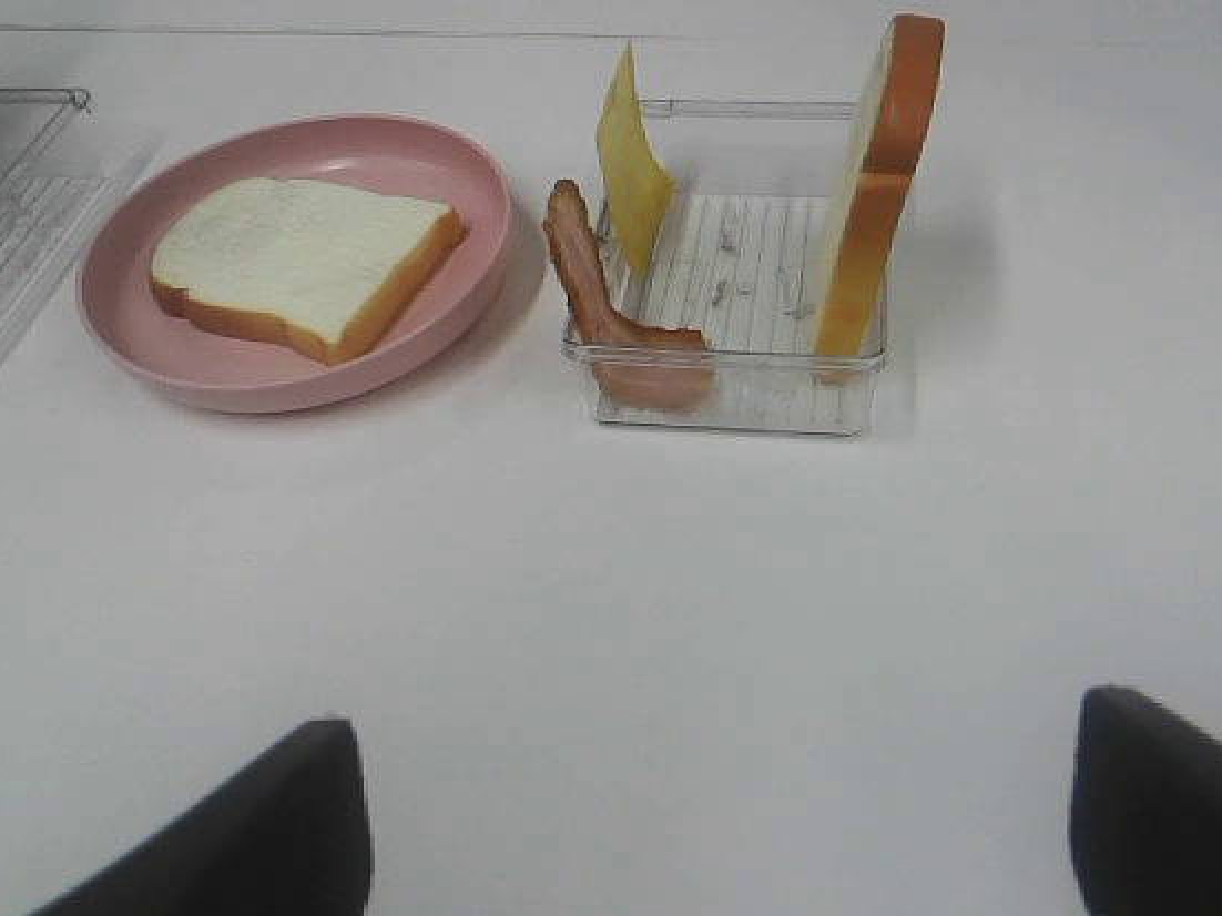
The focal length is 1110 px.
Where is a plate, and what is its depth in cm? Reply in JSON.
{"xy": [387, 154], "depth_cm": 60.6}
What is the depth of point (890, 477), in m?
0.461
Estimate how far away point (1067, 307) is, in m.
0.523
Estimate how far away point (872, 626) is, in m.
0.414
